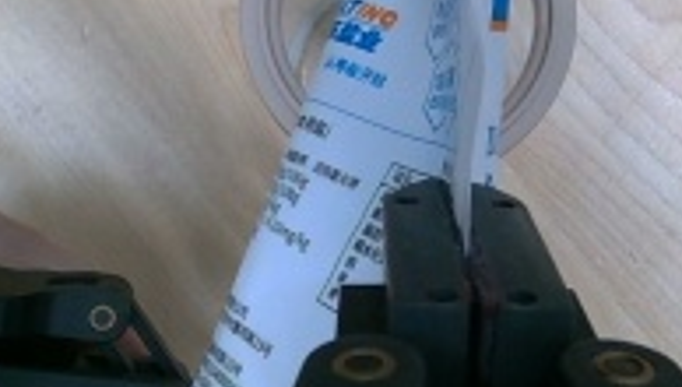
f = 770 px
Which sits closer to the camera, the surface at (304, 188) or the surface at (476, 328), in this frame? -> That would be the surface at (476, 328).
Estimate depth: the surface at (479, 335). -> It's about 8.2 cm away.
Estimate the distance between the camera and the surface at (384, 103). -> 13.7 cm or so.
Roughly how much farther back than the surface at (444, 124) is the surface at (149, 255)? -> Around 13.9 cm deeper.
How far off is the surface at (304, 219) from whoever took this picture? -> It's 14.4 cm away.
